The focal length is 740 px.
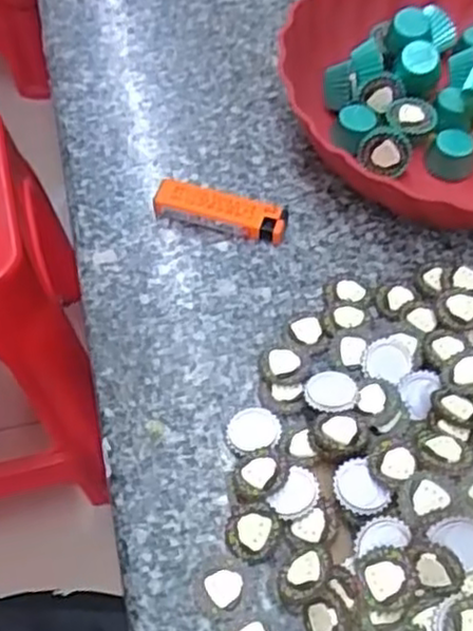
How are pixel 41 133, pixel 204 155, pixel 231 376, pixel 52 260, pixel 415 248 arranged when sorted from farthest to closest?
pixel 41 133 > pixel 52 260 > pixel 204 155 > pixel 415 248 > pixel 231 376

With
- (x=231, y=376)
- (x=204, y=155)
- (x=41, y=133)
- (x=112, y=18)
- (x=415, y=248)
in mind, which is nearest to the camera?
(x=231, y=376)

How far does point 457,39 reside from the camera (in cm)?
54.1

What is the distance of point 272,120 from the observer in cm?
52.2

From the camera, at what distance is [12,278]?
0.78 metres

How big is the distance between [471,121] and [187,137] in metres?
0.19

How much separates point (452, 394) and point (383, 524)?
8.2 cm

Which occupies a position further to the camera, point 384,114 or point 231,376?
point 384,114

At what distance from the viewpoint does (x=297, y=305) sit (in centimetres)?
43.3

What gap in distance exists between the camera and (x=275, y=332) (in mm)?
423

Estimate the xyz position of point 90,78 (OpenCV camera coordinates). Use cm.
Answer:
(-10.0, -16.2, 54.3)

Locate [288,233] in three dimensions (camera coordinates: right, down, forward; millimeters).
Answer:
(33, -50, 464)

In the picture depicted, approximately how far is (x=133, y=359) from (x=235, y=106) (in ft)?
0.69

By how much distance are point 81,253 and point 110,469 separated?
141mm

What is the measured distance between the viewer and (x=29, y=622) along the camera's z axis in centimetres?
45.1

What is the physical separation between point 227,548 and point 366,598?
0.239 ft

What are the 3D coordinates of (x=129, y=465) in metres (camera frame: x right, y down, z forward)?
(-0.054, 0.076, 0.377)

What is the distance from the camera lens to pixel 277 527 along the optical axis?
0.34m

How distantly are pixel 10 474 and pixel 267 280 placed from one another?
0.67 meters

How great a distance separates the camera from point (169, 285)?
1.455 ft

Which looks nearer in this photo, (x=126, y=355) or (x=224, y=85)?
(x=126, y=355)

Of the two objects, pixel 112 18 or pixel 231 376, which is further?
pixel 112 18

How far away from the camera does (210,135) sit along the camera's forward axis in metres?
0.51
